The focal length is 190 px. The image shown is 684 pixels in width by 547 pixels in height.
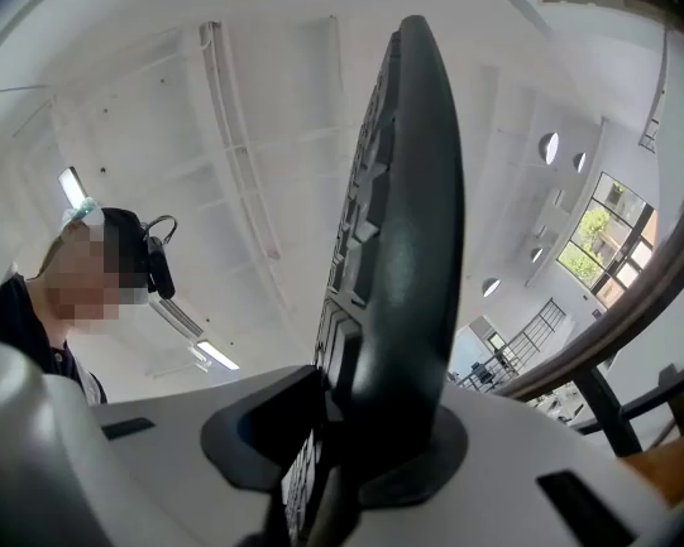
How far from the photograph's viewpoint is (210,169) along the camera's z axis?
63.59 inches

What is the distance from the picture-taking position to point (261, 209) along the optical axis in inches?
85.71

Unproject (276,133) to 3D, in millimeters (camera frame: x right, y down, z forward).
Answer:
(-694, -1518, 1717)

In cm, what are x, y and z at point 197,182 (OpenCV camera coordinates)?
(-154.1, -98.9, 163.0)

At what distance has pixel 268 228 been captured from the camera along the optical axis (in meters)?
2.381

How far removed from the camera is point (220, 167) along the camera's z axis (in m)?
1.646

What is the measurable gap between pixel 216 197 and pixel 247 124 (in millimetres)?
862

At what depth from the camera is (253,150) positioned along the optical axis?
1724 millimetres

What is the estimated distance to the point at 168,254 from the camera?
1944 millimetres

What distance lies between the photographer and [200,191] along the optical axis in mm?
1699

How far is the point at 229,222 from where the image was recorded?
2077mm

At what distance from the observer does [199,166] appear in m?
1.538

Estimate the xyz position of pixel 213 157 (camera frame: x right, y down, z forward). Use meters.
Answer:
(-1.314, -1.206, 1.545)
